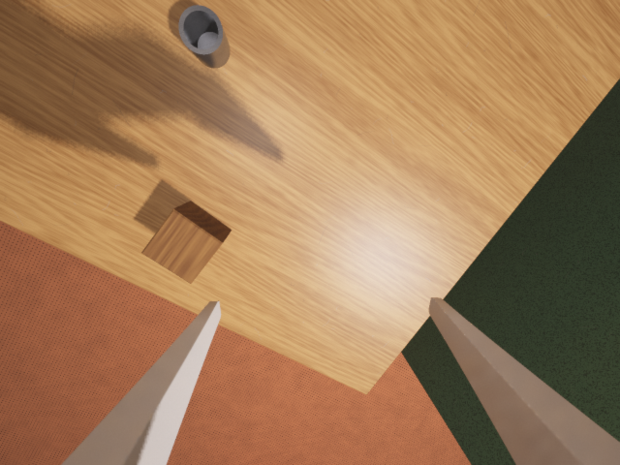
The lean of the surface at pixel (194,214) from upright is 0 degrees.
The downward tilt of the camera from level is 74 degrees.
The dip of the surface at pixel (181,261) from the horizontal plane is 0 degrees.
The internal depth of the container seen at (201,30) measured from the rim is 3 cm.
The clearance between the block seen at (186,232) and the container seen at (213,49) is 12 cm.
